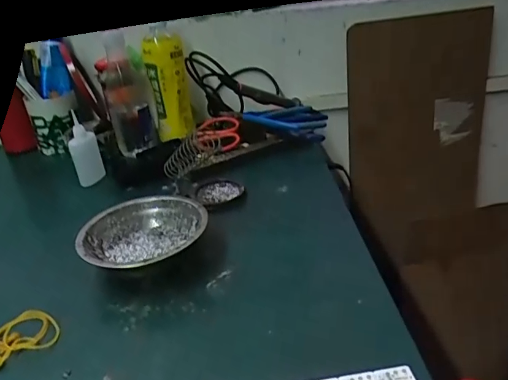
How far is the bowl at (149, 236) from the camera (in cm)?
45.8
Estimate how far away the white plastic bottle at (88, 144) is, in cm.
61.4
